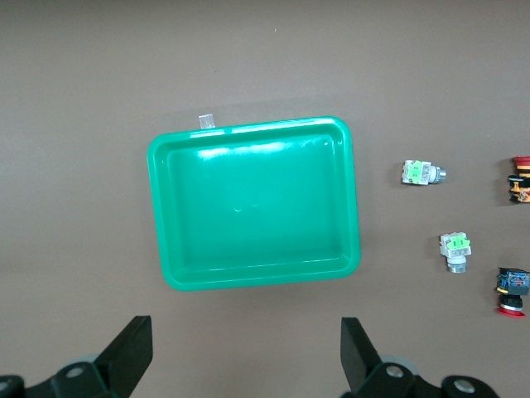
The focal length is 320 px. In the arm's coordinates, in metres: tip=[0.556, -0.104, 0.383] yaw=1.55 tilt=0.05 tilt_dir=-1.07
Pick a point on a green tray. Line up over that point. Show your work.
Green tray: pixel (252, 202)
Spot straight below the gripper: (272, 212)
Error right in the picture ≈ -0.033 m
Error up in the picture ≈ 0.017 m
Picture right, in the arm's axes = (cos(yaw), sin(yaw)) = (cos(1.55), sin(1.55)) = (0.021, 1.000)
Picture up, in the arm's axes = (-sin(yaw), cos(yaw)) = (-1.000, 0.021)
Move = error right × picture right + error up × picture up = -0.033 × (0.021, 1.000) + 0.017 × (-1.000, 0.021) = (-0.018, -0.033) m
Goal = tip + move = (0.556, -0.104) + (-0.018, -0.033) = (0.538, -0.137) m
Length of the move = √((-0.018)² + (-0.033)²) = 0.038 m
Already lined up (within 0.02 m)? 0.038 ≥ 0.02, so no
